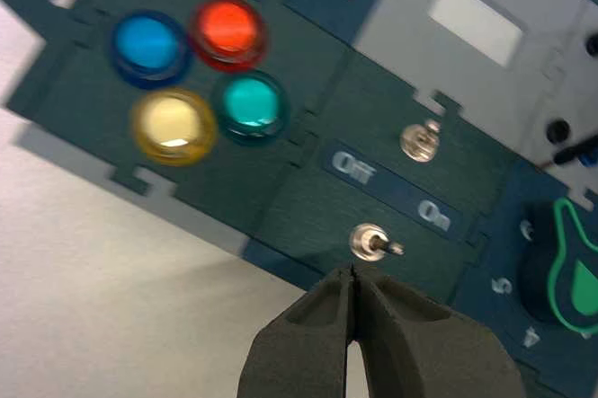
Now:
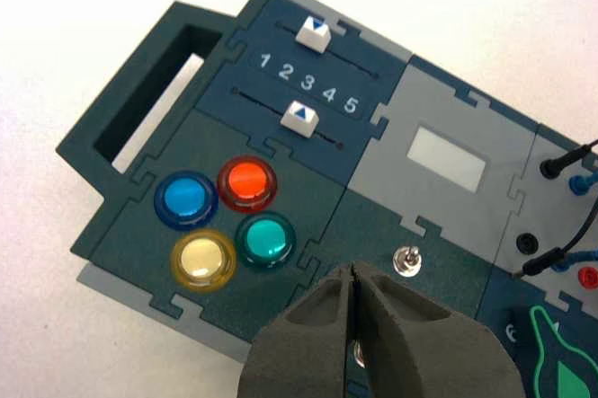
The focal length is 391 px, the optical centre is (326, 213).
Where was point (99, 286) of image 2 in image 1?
[44, 151]
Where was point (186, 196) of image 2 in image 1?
[149, 43]
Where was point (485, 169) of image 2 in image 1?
[521, 39]
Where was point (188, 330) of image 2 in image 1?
[157, 208]
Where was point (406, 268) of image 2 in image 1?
[420, 150]
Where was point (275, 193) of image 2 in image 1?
[264, 48]
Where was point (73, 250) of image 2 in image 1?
[10, 106]
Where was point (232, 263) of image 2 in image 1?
[210, 133]
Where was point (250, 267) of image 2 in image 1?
[232, 138]
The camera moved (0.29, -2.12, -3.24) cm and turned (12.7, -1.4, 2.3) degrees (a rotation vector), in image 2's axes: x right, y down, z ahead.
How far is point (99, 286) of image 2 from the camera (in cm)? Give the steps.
In image 1: (44, 151)
Lens distortion: small
Without the rotation = (44, 151) rotated by (-12.7, 1.4, -2.3) degrees = (60, 249)
Shift in x = 60 − 99 = -39 px
Pixels from centre = 60 − 326 = -266 px
Depth = (focal length × move right − pixels from centre × move ahead) ÷ shift = (391 × 0.29 − (-266) × (-3.24)) ÷ (-39) = (113.39 − 861.84) ÷ (-39) = -748.45 ÷ (-39) = 19.2 cm
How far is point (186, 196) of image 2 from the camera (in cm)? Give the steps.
In image 1: (149, 43)
Lens distortion: small
Without the rotation = (149, 43) rotated by (-12.7, 1.4, -2.3) degrees = (167, 146)
Shift in y = 146 − 196 = -50 px
Pixels from centre = 146 − 213 = -67 px
Depth = (focal length × move down − pixels from centre × move ahead) ÷ shift = (391 × (-2.12) − (-67) × (-3.24)) ÷ (-50) = (-828.92 − 217.08) ÷ (-50) = -1046 ÷ (-50) = 20.9 cm
